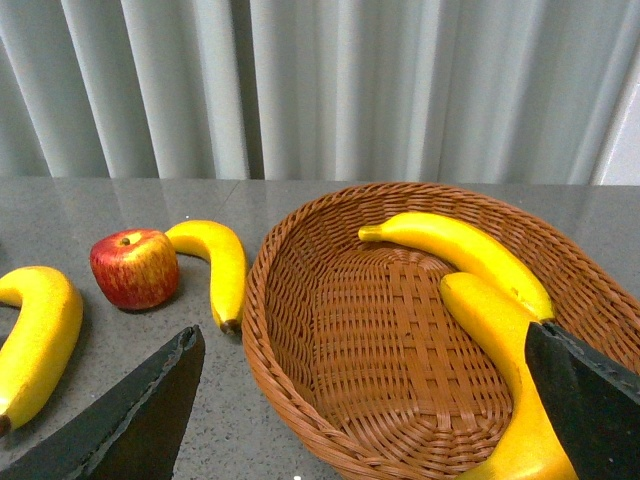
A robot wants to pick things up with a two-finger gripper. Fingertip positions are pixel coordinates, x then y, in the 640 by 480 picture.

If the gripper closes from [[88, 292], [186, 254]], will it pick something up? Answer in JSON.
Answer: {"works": true}

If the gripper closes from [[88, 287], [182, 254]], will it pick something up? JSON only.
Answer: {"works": true}

